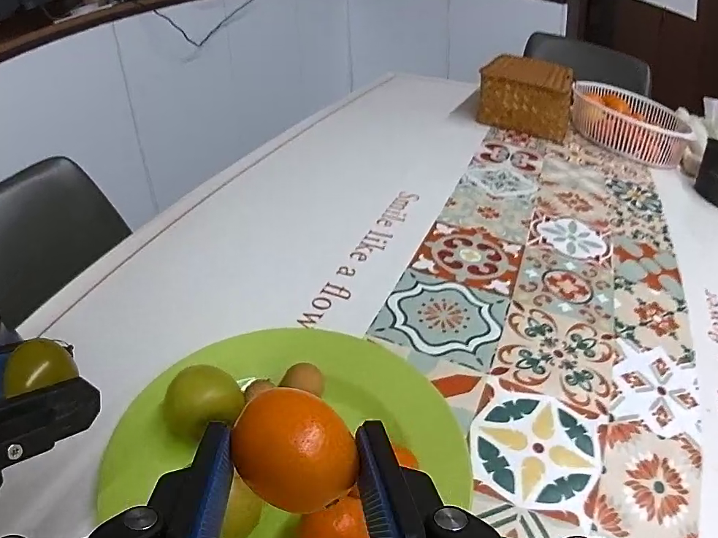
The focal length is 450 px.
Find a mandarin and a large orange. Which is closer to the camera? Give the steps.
Mandarin: pixel (333, 536), depth ≈ 19.6 cm
Large orange: pixel (293, 447), depth ≈ 10.2 cm
Comparison: 10.2 < 19.6
Closer to the camera: large orange
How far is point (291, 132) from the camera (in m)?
0.680
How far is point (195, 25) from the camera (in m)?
0.998
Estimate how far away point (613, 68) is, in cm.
81.2
